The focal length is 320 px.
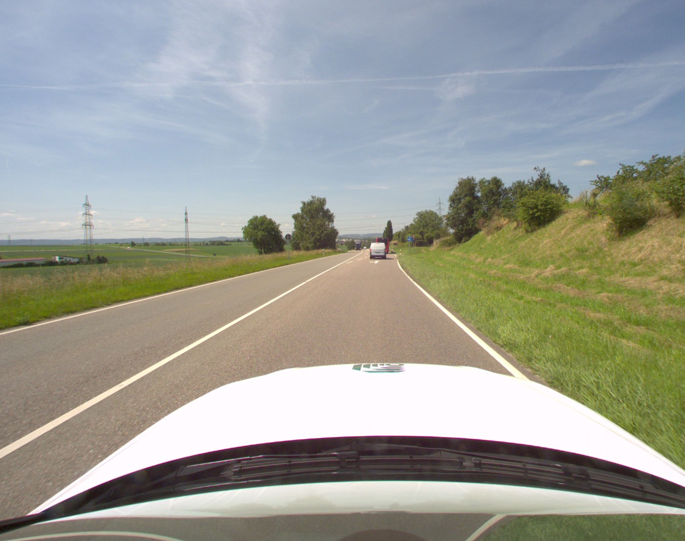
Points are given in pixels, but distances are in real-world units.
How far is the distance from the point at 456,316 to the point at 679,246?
632cm

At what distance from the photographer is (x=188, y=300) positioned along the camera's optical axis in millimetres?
9631

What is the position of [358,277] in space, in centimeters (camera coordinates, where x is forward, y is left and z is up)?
(1561, -84, -29)

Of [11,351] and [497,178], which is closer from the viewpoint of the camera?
[11,351]

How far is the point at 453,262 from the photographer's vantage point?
897 inches

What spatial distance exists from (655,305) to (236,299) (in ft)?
33.0

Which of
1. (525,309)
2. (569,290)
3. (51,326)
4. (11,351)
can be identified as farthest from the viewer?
(569,290)

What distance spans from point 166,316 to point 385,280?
8.52m

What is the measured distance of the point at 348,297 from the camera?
936 cm

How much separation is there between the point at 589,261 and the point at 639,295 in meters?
3.38

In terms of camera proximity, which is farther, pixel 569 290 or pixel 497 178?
pixel 497 178

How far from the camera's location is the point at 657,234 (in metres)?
8.25

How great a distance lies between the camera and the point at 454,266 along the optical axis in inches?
823

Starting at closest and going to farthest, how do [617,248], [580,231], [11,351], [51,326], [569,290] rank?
1. [11,351]
2. [51,326]
3. [569,290]
4. [617,248]
5. [580,231]

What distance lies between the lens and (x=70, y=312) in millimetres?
8159

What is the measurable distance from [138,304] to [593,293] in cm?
1213

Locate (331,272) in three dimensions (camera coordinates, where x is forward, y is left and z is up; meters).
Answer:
(18.41, 0.53, -0.08)

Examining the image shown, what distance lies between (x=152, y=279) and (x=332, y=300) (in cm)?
956

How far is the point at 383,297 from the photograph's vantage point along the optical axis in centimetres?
925

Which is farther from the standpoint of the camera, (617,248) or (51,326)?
(617,248)

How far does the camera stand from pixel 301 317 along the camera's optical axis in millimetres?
7022

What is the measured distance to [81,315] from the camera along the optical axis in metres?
7.75

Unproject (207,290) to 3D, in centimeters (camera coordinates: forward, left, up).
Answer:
(1179, 466, -64)
